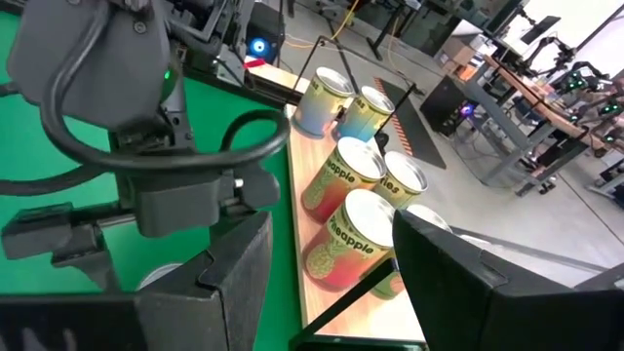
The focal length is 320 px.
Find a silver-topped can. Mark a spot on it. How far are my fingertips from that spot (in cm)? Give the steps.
Where the fingertips would meet: at (340, 229), depth ≈ 10.9 cm
Silver-topped can: at (330, 88), depth ≈ 48.6 cm
Ahead = object depth − fingertip depth = 48.6 − 10.9 = 37.7 cm
Right of the fingertips ≈ 2.0 cm
Down from the fingertips ≈ -15.2 cm
Total distance = √(ahead² + right² + down²) = √(37.7² + 2.0² + (-15.2)²) = 40.7 cm
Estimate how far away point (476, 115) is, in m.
3.233
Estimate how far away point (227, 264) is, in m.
0.069
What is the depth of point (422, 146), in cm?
278.0
